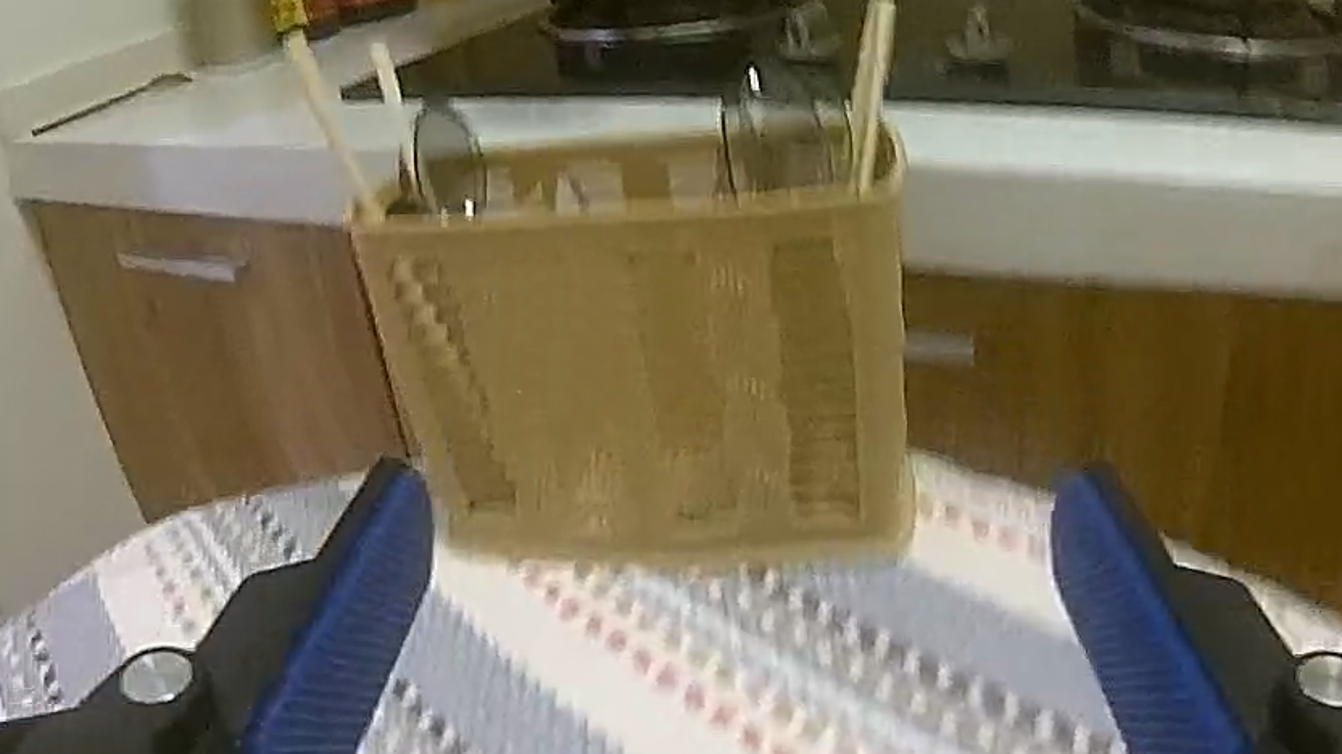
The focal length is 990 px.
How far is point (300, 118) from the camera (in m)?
0.60
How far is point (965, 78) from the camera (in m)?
0.53
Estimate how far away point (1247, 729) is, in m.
0.07
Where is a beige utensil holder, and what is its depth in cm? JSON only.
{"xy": [633, 364], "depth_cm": 32.3}
